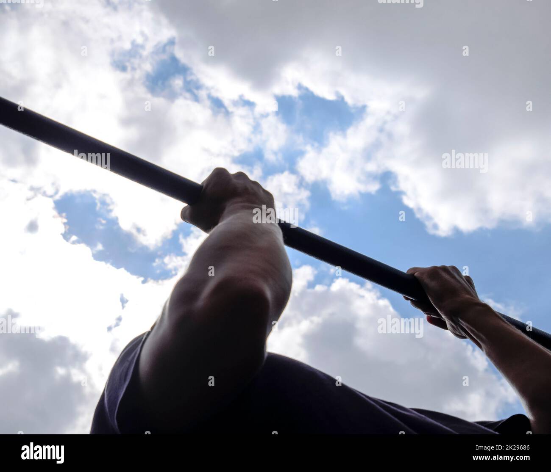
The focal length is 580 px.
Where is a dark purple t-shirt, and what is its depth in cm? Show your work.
Pixel: (288, 407)
Edge pixels: (104, 394), (527, 423)
Apparent size = √((527 − 104)² + (423 − 394)²) = 424 px
True size ≈ 48.0 cm
Depth = focal length × true size ÷ apparent size = 580 × 48.0 ÷ 424 = 65.7 cm
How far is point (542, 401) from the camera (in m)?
0.62
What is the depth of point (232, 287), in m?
0.49
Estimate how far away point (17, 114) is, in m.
0.64
